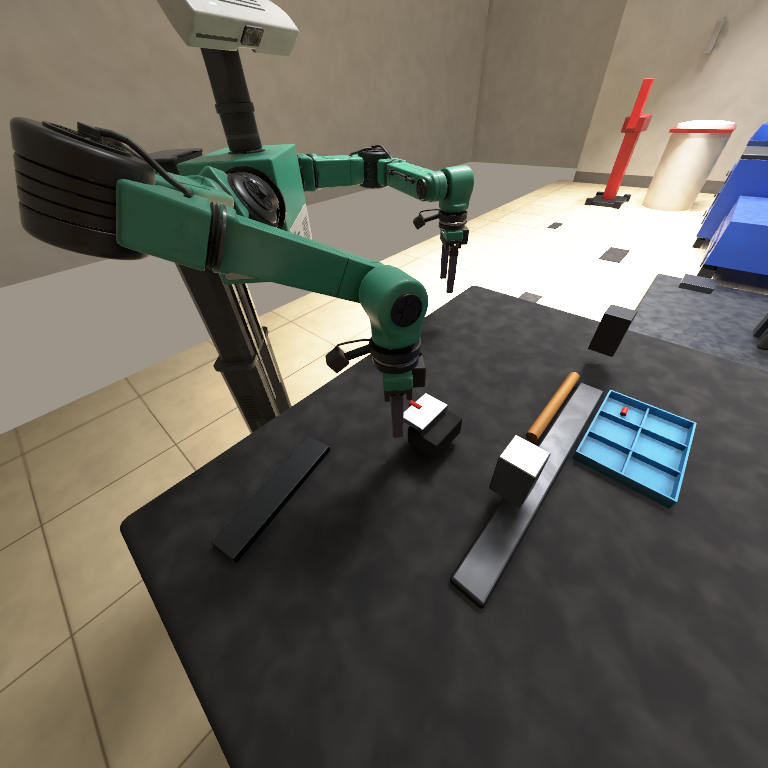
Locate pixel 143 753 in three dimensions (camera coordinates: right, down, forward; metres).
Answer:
(-0.695, 1.067, 0.918)

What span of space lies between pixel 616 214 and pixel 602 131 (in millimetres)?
2447

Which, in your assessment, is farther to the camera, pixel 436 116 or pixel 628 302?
pixel 436 116

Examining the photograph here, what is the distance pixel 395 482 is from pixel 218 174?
528mm

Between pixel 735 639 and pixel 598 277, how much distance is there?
3492 mm

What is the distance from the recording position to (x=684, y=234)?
153.38 inches

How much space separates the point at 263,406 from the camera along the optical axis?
943mm

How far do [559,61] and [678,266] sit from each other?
22.064ft

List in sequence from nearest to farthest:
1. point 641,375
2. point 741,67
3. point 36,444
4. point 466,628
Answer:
point 466,628 < point 641,375 < point 36,444 < point 741,67

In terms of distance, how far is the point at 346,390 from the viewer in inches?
27.85

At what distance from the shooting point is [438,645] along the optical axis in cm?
37.1

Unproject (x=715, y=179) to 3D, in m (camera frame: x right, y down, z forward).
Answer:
(5.383, -3.321, 5.162)

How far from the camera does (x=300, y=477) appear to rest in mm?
530

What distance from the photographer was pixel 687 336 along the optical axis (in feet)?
7.23

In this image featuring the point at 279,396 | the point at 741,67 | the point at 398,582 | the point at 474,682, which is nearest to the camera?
the point at 474,682

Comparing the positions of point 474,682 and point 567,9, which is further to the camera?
point 567,9

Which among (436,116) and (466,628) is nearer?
(466,628)

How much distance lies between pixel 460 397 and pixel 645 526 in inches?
13.90

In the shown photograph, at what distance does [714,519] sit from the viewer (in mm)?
465

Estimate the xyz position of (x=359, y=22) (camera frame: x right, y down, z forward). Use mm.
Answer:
(-400, -5899, 5188)

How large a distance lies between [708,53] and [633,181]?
163.0 cm

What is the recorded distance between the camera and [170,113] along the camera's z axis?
3.98 m

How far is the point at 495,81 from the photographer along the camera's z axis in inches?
301.45
